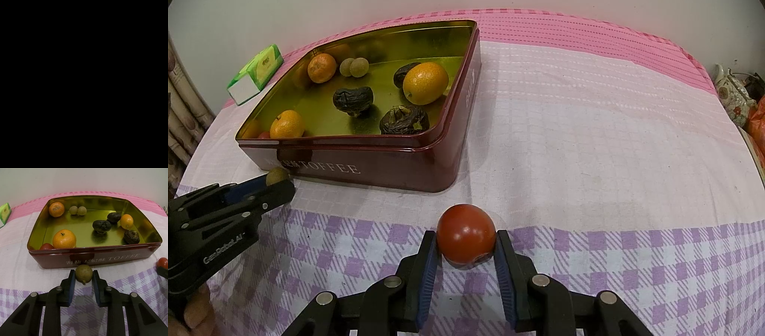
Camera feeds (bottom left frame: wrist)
Set the gripper width for the small olive-green fruit seen at (84, 273): how wide is it (inches)?
1.0 in
